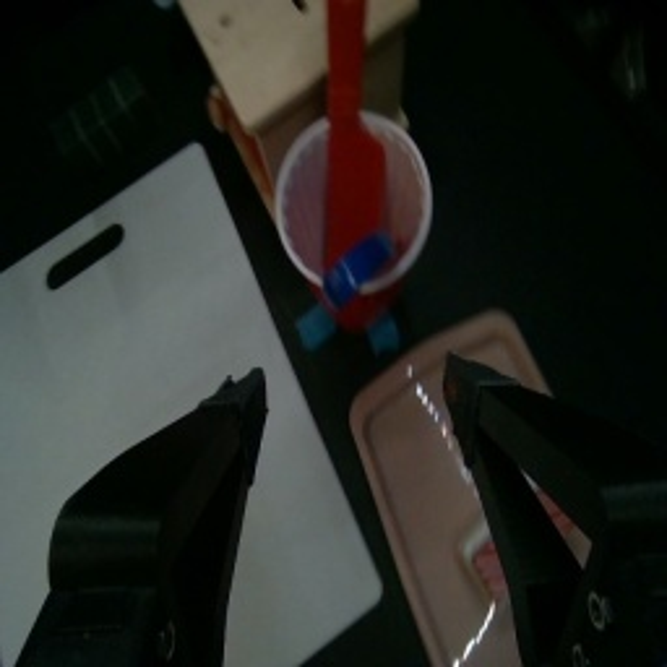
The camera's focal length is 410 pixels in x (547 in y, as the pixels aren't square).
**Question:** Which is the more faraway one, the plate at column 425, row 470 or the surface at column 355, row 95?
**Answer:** The plate at column 425, row 470, by depth.

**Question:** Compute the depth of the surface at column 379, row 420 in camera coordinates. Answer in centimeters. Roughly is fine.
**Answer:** Roughly 33 cm from the viewpoint.

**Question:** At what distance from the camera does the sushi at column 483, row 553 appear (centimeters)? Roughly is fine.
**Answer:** Maybe 29 cm.

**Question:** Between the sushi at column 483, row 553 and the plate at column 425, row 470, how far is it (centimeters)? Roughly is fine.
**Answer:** Straight line: 6 cm.

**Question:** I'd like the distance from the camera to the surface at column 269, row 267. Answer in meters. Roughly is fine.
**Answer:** 0.37 m.

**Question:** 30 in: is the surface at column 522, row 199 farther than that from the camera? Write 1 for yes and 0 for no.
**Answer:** 0

